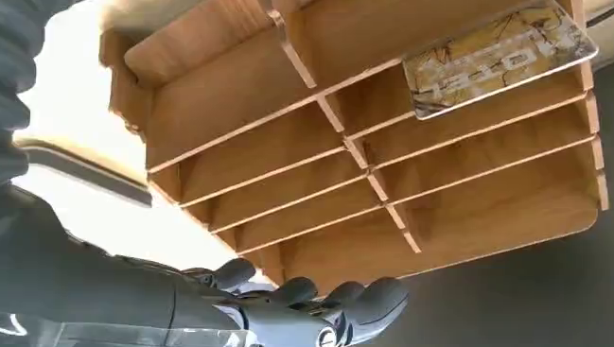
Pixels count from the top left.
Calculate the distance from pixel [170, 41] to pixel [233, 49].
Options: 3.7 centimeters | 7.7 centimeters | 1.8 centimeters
3.7 centimeters

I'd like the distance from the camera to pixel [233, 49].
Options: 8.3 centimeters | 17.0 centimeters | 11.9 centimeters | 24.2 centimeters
24.2 centimeters

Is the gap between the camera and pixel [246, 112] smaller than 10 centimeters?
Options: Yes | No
No

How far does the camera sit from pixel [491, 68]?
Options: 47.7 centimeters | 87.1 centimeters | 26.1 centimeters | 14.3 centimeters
14.3 centimeters

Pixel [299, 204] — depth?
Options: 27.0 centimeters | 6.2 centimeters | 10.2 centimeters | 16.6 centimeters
27.0 centimeters

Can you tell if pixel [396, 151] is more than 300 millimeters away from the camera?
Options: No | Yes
No

